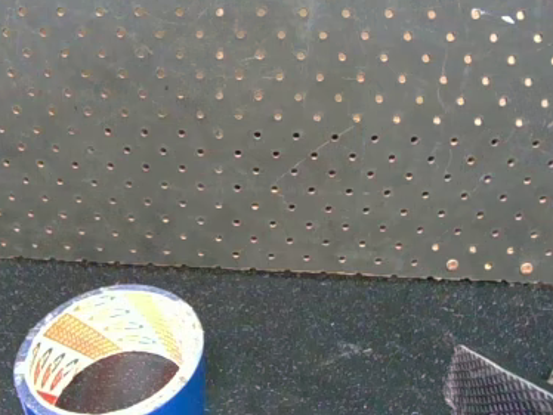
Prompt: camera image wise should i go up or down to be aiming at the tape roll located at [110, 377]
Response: down

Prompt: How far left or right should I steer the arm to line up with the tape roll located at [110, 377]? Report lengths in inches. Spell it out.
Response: left by three inches

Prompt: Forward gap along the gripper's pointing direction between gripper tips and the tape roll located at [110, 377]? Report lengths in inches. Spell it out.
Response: five inches

